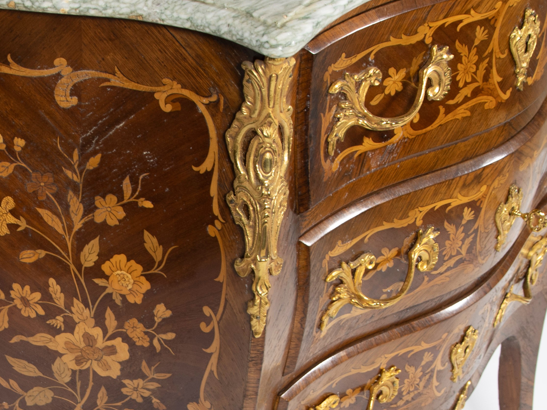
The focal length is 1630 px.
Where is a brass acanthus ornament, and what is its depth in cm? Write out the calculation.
Pixel: (261, 175)
Endpoints: (255, 335), (266, 58)
Size in pixels = sqrt((266 - 255)**2 + (335 - 58)**2) = 277 px
Physical size ~ 20.7 cm
Depth = focal length * physical size / size in pixels = 1630 * 20.7 / 277 = 121.8 cm
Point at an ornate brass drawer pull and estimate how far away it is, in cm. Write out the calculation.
Pixel: (374, 77)
Endpoints: (334, 119), (449, 67)
Size in pixels = sqrt((449 - 334)**2 + (119 - 67)**2) = 126 px
Physical size ~ 9.9 cm
Depth = focal length * physical size / size in pixels = 1630 * 9.9 / 126 = 128.1 cm
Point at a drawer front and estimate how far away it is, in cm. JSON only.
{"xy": [396, 390], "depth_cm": 151.1}
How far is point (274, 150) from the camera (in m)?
1.205
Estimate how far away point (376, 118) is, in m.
1.277
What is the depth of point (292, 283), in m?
1.314
